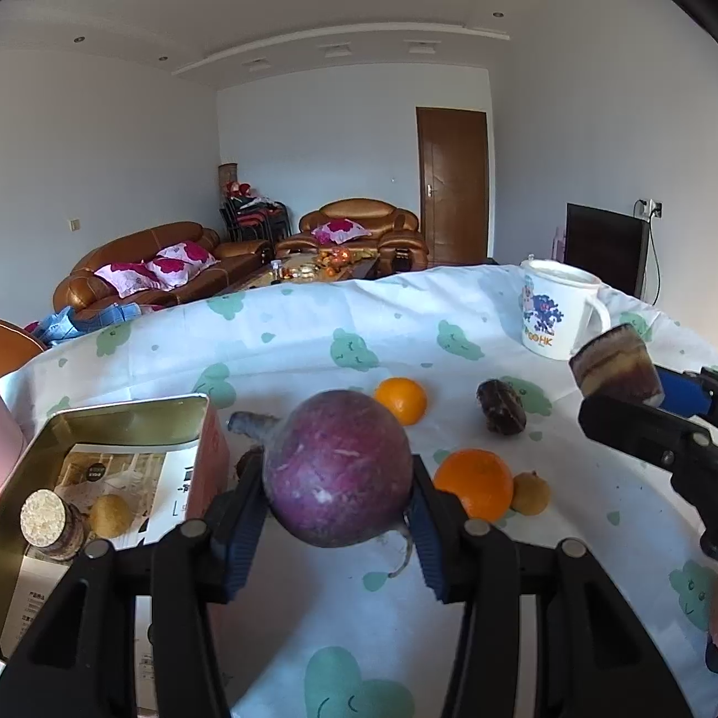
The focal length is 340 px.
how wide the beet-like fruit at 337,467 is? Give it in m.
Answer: 0.043 m
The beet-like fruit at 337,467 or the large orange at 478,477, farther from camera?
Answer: the large orange
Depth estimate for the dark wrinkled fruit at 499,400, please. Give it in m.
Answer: 0.218 m
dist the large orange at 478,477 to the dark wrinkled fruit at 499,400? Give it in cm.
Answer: 8.1 cm
